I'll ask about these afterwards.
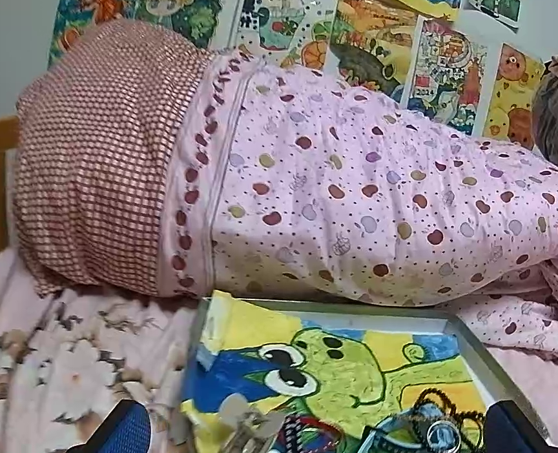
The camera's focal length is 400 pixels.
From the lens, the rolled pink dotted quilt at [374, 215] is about 17.4 inches away.
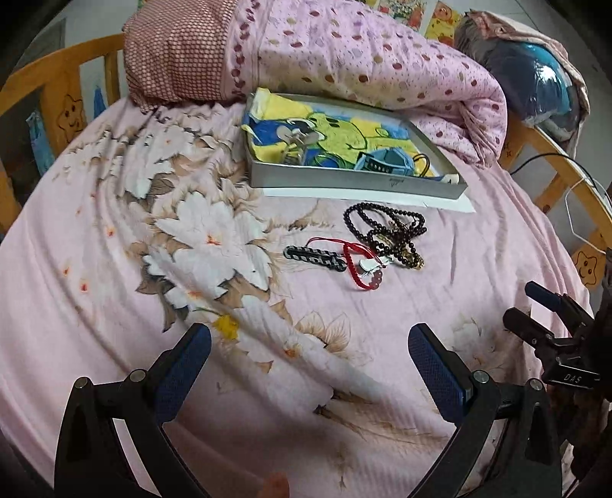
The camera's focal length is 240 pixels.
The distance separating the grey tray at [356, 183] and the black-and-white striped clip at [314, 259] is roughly 5.1 inches.
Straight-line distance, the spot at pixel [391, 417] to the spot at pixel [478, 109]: 25.1 inches.
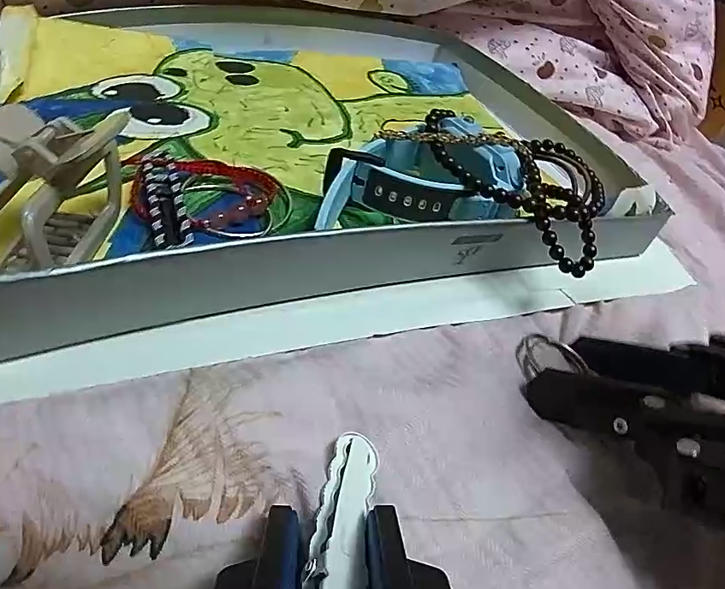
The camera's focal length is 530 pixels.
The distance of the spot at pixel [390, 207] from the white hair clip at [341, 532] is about 5.2 inches.
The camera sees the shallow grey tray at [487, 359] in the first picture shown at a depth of 16.7 inches.
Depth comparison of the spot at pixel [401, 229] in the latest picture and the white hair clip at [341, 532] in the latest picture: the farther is the spot at pixel [401, 229] in the latest picture.
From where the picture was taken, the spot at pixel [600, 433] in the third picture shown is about 5.9 inches away.
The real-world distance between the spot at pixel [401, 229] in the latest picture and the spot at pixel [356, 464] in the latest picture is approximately 2.9 inches.
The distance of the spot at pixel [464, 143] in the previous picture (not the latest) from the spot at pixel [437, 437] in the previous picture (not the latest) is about 24.0 inches.
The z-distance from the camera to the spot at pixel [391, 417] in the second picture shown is 5.3 inches.
